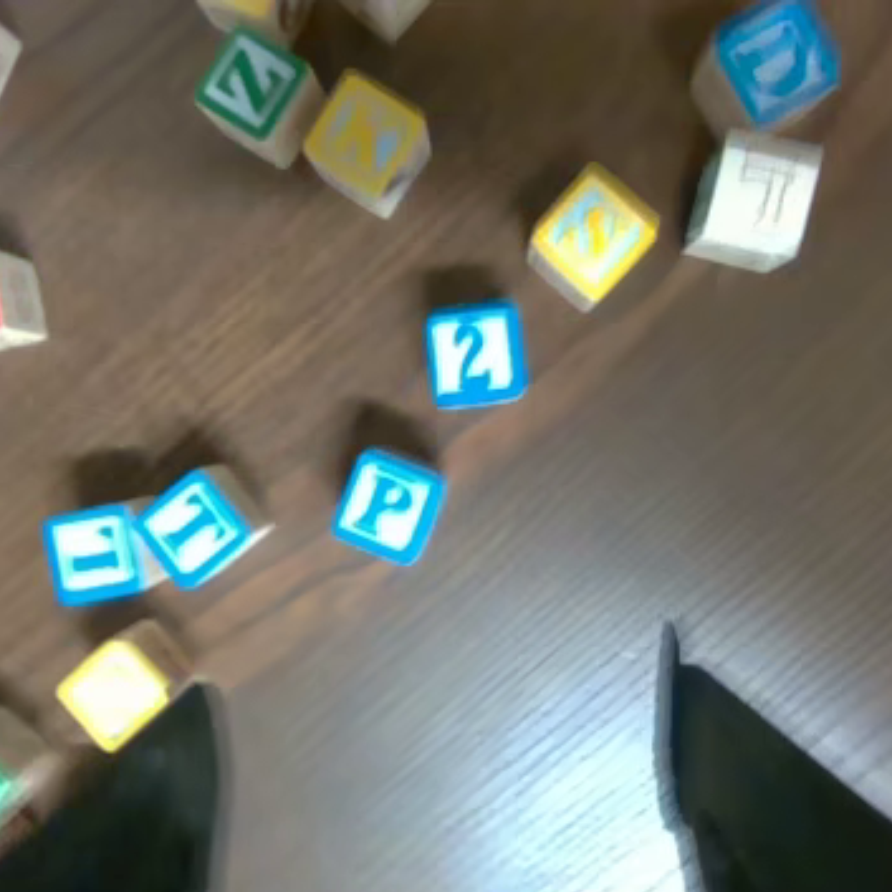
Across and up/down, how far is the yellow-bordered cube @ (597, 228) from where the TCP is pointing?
right 52 millimetres; up 28 millimetres

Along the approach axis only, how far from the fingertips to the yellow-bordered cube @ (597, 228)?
193 millimetres

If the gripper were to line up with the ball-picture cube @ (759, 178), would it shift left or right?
right

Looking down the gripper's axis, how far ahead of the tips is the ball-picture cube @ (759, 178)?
196 millimetres

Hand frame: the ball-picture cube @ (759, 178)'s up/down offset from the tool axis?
up 43 millimetres

